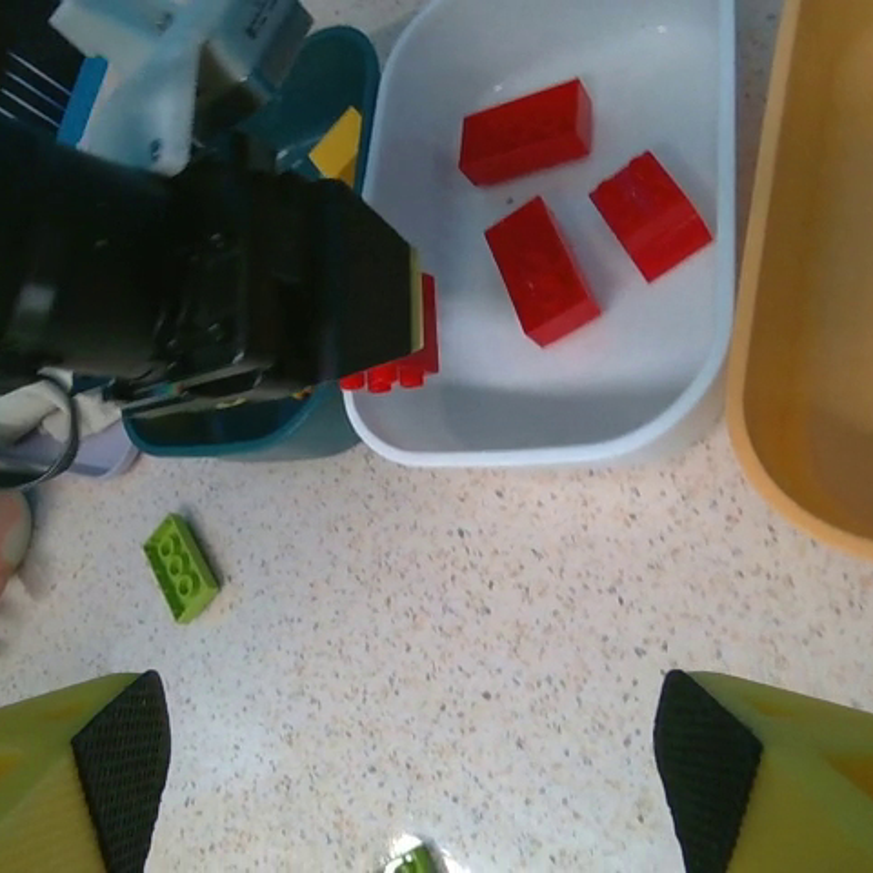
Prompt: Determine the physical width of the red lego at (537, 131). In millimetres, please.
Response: 36 millimetres

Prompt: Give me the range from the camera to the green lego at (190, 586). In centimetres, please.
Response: 42.5 centimetres

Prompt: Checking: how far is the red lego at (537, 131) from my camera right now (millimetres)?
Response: 343 millimetres

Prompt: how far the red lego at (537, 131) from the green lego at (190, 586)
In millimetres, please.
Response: 316 millimetres

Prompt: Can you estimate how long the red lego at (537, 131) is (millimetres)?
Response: 67 millimetres

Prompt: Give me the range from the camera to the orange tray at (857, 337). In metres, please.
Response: 0.264 metres

